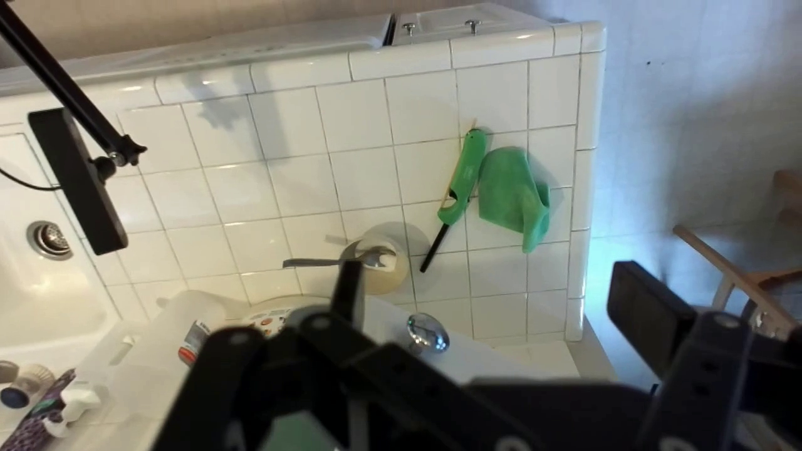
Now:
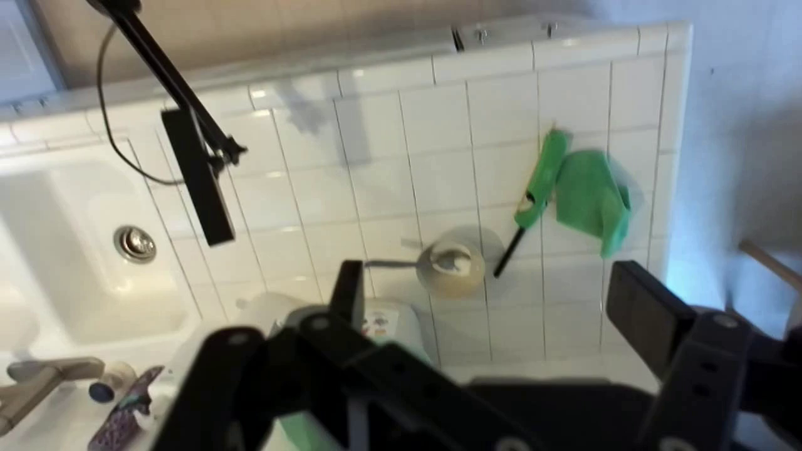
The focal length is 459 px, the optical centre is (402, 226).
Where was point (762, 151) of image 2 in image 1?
[693, 140]
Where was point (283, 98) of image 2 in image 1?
[192, 91]
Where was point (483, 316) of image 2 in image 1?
[412, 311]
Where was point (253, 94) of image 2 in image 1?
[159, 87]
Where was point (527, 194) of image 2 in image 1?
[450, 191]
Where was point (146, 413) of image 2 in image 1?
[58, 420]
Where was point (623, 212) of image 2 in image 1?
[542, 209]
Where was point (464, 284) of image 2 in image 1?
[390, 280]
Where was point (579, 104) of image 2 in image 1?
[497, 103]
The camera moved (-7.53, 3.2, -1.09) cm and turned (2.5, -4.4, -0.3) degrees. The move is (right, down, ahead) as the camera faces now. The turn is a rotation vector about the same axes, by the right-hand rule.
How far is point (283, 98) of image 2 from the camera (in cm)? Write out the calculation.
Match in image 1: (192, 91)
Lens distortion: small
With the camera's turn undone = (192, 91) rotated by (-2.5, 4.4, 0.3) degrees = (236, 115)
Parallax in x = 236 - 283 = -47 px
Pixels from centre = 236 - 402 = -166 px
Depth = (focal length × move right - pixels from centre × move ahead) / parallax = (459 × (-7.53) - (-166) × (-1.09)) / (-47) = (-3456.27 - 180.94) / (-47) = -3637.21 / (-47) = 77.4 cm
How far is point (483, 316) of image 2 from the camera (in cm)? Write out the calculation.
Match in image 1: (412, 311)
Lens distortion: small
With the camera's turn undone = (412, 311) rotated by (-2.5, 4.4, 0.3) degrees = (447, 332)
Parallax in x = 447 - 483 = -36 px
Pixels from centre = 447 - 402 = 45 px
Depth = (focal length × move right - pixels from centre × move ahead) / parallax = (459 × (-7.53) - 45 × (-1.09)) / (-36) = (-3456.27 - (-49.05)) / (-36) = -3407.22 / (-36) = 94.6 cm
